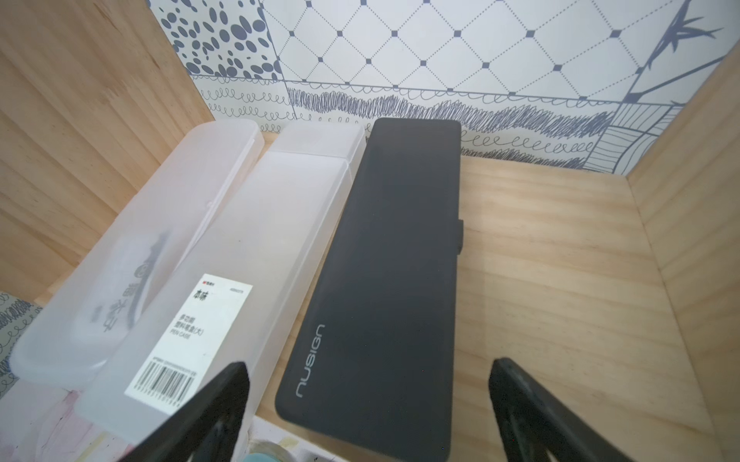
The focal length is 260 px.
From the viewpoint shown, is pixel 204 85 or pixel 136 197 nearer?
pixel 136 197

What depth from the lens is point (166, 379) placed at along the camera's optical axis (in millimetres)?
111

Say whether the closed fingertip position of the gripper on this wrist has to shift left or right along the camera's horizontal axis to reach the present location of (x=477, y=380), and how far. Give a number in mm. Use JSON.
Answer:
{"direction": "right", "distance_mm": 52}

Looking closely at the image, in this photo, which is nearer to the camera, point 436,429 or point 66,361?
point 436,429

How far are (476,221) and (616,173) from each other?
11.04 inches

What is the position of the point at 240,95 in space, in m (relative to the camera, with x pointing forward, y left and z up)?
(0.438, 0.213, 0.206)

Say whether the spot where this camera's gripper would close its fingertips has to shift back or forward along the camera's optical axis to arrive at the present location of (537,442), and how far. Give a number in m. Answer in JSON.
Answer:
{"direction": "back", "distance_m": 0.030}

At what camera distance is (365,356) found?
10.8 cm

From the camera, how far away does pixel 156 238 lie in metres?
0.172

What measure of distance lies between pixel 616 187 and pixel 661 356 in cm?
10.7

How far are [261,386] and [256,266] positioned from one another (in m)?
0.055

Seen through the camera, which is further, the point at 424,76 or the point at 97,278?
the point at 424,76

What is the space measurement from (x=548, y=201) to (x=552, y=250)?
0.127ft

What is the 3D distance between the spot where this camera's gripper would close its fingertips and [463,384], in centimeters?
5.6

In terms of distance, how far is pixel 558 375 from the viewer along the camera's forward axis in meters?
0.119

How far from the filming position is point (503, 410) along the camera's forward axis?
8.3 cm

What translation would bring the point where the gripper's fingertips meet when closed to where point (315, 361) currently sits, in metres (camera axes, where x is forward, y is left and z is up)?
(0.013, 0.022, -0.003)

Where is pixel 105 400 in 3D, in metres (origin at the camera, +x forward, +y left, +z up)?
(0.111, 0.112, -0.070)

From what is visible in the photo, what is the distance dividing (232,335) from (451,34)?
32.1 cm

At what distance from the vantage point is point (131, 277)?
0.503ft

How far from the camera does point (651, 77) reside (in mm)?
245

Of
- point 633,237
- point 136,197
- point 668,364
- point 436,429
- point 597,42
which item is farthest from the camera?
point 597,42

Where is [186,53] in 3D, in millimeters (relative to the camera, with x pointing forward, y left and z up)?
(412, 287, 257)

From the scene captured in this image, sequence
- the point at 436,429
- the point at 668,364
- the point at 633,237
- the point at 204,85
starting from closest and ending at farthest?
the point at 436,429, the point at 668,364, the point at 633,237, the point at 204,85

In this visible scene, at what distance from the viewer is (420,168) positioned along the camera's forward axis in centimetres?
17.2

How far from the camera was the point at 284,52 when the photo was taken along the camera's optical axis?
1.162 feet

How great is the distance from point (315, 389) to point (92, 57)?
25.7 cm
